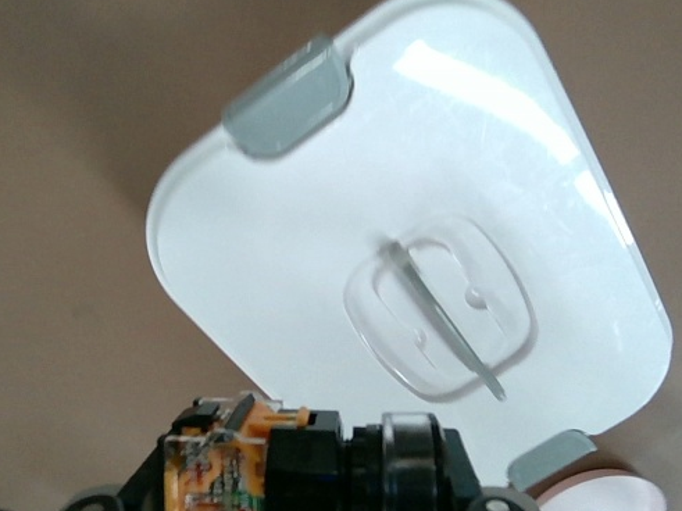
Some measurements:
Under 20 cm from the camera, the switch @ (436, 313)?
no
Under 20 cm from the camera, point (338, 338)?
no
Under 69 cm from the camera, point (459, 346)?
yes
